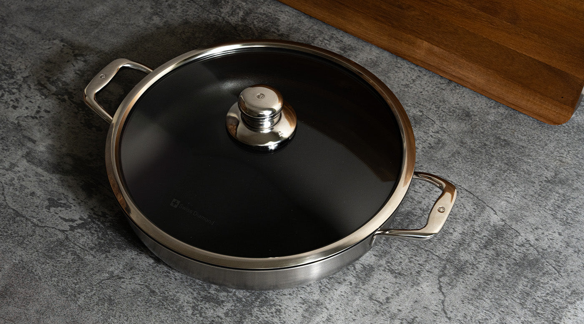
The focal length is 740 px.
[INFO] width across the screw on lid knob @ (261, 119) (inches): 2.9
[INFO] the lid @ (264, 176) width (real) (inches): 12.4
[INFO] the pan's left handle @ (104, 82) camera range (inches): 33.1
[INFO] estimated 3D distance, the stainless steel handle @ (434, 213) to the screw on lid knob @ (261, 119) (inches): 8.0
